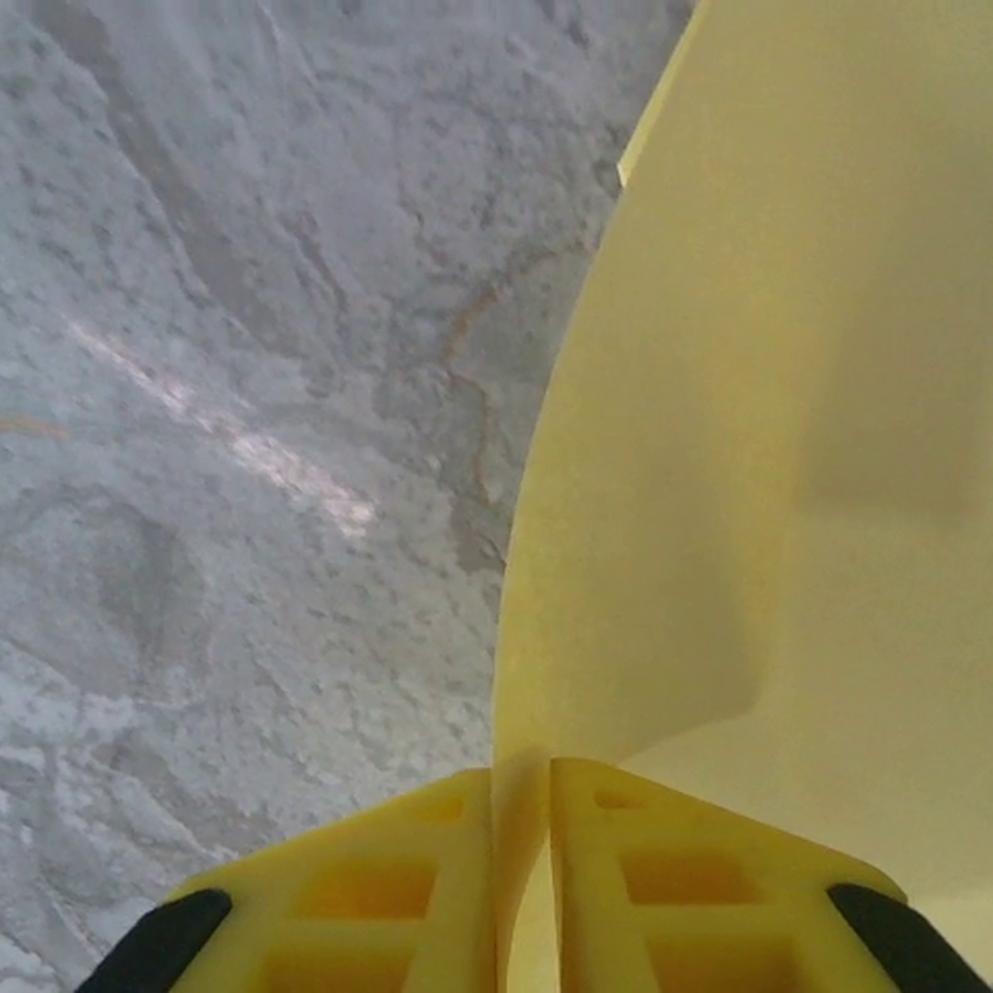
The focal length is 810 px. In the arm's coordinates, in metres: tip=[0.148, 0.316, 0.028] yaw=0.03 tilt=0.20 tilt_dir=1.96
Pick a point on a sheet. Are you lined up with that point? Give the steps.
Sheet: at (890, 414)
Where the gripper would land: (529, 798)
Offset right in the image ≈ 0.041 m
Offset up in the image ≈ 0.043 m
Image right, in the arm's axes = (cos(yaw), sin(yaw)) = (cos(0.03), sin(0.03)) = (1.000, 0.030)
Image up, in the arm's axes = (-sin(yaw), cos(yaw)) = (-0.030, 1.000)
Move = offset right × image right + offset up × image up = 0.041 × (1.000, 0.030) + 0.043 × (-0.030, 1.000) = (0.040, 0.044) m
Target = tip + move = (0.148, 0.316) + (0.040, 0.044) = (0.188, 0.360) m
Distance to move = √(0.040² + 0.044²) = 0.059 m
Lined up (within 0.02 m)? 0.059 ≥ 0.02, so no
